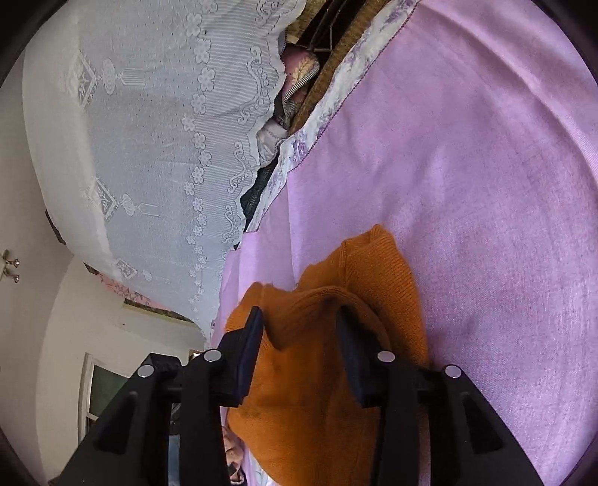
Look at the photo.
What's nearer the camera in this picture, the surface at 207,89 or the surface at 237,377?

The surface at 237,377

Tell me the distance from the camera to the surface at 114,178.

52 centimetres

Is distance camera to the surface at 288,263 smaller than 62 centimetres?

Yes

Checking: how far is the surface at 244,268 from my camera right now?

45 centimetres

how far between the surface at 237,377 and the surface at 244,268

39 centimetres

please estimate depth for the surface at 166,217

66 centimetres

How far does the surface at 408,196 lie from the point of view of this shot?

12 centimetres

